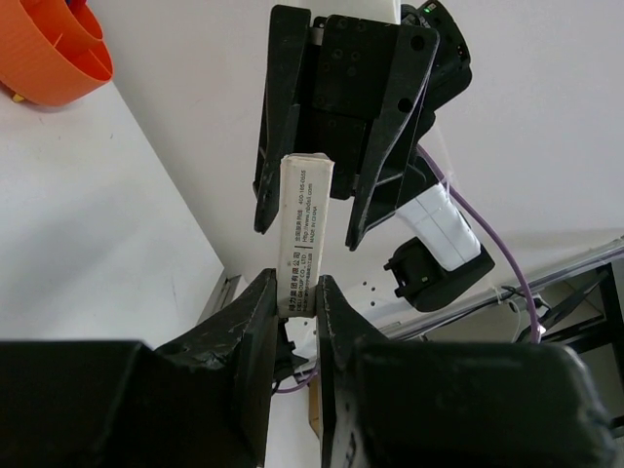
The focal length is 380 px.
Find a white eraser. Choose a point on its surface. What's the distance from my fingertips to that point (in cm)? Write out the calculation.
Where the fingertips would meet: at (296, 280), depth: about 14.9 cm
White eraser: at (306, 173), depth: about 12.2 cm
Forward = object depth - fingertip depth = 12.2 - 14.9 = -2.7 cm
Right of the fingertips: about 0.4 cm
Down from the fingertips: about -3.7 cm
Straight-line distance = sqrt(forward^2 + right^2 + down^2) = sqrt((-2.7)^2 + 0.4^2 + (-3.7)^2) = 4.6 cm
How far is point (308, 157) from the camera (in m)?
0.124
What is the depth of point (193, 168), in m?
0.839
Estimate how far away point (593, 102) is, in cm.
71.5
